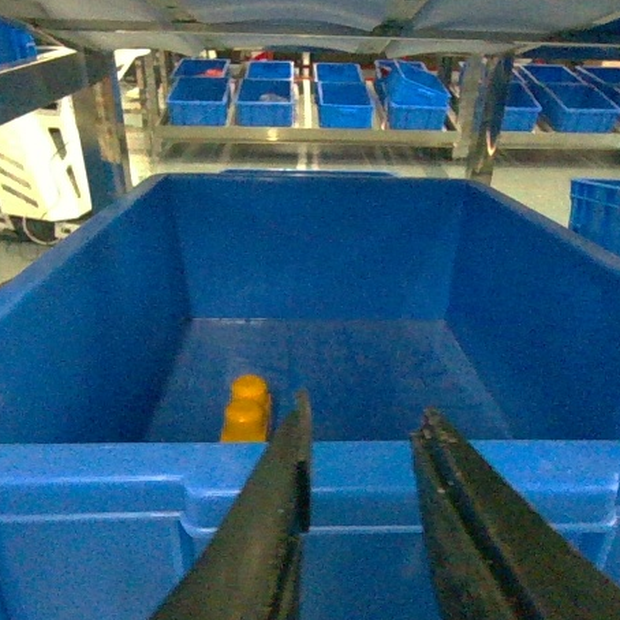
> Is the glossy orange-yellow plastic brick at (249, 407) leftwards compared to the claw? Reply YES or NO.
YES
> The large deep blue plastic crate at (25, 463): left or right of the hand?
left
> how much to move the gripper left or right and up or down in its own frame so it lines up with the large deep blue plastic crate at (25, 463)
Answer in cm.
8.7 left and 4.3 down
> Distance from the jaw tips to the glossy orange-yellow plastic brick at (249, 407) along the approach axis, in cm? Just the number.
22.3
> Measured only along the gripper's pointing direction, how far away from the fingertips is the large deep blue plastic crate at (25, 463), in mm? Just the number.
34
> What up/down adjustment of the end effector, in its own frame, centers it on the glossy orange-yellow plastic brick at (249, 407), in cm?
18.6 down
